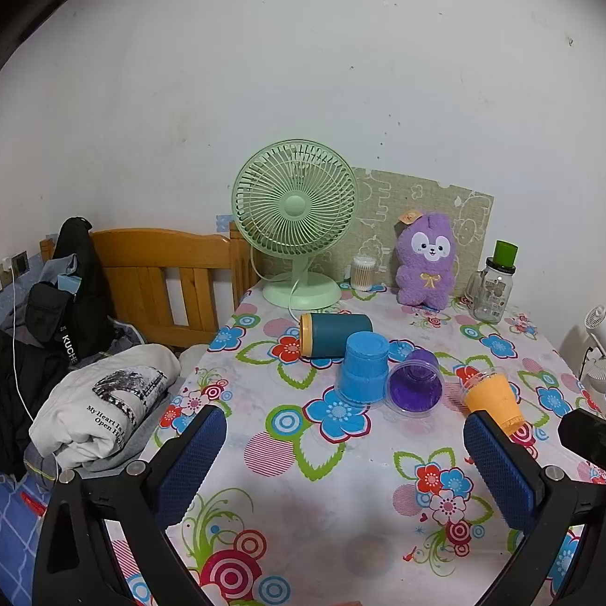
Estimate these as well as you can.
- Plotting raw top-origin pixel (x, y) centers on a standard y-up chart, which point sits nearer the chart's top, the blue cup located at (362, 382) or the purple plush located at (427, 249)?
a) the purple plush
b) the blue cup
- b)
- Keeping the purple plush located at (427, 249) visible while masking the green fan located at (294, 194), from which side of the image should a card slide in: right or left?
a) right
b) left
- b)
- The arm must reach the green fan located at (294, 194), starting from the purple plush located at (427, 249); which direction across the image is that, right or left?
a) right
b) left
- b)
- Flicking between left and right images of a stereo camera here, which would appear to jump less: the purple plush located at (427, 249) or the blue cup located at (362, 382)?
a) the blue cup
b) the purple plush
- b)
